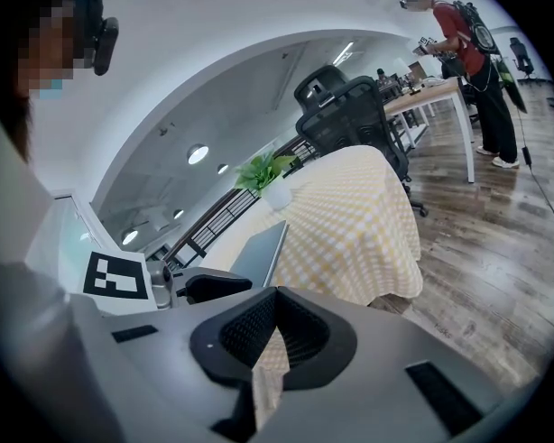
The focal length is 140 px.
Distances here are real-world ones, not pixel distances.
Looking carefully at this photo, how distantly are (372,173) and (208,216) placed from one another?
128.1 centimetres

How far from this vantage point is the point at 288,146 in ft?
3.95

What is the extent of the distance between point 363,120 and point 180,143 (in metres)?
4.00

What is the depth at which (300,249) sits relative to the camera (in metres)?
0.23

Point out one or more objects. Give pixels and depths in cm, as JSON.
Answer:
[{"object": "notebook", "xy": [259, 247], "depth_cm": 31.5}]

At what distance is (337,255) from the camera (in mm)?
166

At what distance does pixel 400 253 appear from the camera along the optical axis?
0.18 meters

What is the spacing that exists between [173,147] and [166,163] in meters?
0.51

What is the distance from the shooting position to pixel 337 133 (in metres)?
0.68

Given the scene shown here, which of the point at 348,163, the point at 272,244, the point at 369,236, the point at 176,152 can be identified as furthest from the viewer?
the point at 176,152

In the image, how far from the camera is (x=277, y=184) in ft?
1.39

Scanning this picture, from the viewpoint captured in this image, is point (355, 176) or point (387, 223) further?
point (355, 176)

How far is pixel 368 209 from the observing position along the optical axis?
184mm

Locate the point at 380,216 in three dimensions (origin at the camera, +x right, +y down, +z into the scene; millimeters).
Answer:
(158, -8, 179)

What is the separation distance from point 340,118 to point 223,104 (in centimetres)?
374.9

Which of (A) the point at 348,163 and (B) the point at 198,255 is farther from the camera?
(B) the point at 198,255

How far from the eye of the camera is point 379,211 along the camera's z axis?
0.18 meters

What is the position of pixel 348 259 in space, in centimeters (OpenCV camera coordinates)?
(9.8, 5.2, 17.0)
